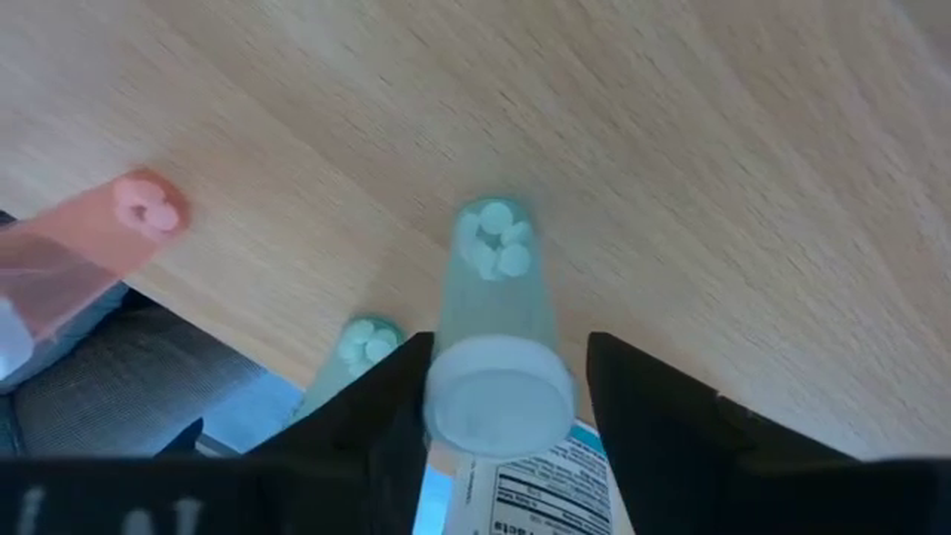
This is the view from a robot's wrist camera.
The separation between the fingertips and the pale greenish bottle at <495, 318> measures 1 in.
